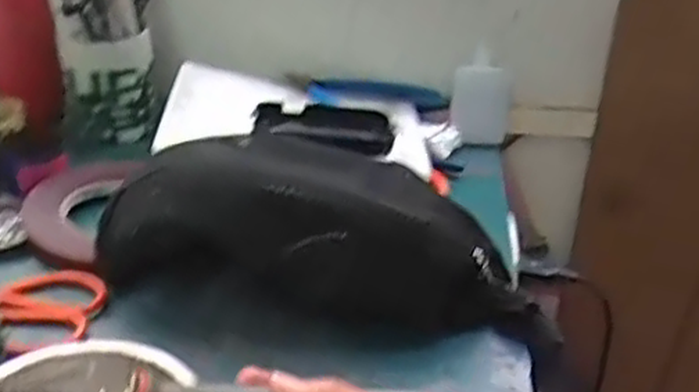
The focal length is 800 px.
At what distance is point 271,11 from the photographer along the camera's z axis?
2.484 ft

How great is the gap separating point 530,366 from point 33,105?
0.486m

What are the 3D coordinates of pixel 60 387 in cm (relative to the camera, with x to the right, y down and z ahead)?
(-15.5, 10.3, 41.6)

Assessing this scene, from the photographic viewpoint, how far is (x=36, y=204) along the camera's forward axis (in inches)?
23.49

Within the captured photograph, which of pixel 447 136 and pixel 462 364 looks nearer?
pixel 462 364

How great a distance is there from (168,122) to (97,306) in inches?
6.68

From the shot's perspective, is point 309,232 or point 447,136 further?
point 447,136

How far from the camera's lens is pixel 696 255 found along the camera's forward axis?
0.775 metres

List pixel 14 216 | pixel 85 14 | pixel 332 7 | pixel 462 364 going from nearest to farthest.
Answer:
pixel 462 364 → pixel 14 216 → pixel 85 14 → pixel 332 7

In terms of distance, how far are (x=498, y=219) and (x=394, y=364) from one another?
0.213 meters

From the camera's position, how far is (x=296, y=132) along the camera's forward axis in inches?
24.03

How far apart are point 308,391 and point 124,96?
17.20 inches

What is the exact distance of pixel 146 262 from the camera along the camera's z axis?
503 millimetres

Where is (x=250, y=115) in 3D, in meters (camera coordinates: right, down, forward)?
(-0.077, -0.062, 0.614)

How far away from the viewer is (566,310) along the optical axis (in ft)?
2.289

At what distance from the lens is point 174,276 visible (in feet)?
1.650

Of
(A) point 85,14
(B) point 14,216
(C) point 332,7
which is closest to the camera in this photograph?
(B) point 14,216

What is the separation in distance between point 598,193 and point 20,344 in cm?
53.2

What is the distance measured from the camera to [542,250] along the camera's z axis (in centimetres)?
76.7

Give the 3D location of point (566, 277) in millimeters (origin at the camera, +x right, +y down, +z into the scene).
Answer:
(183, 70, 683)

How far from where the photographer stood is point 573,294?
68.9 centimetres

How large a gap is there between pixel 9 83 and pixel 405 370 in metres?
0.444

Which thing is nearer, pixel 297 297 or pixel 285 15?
pixel 297 297
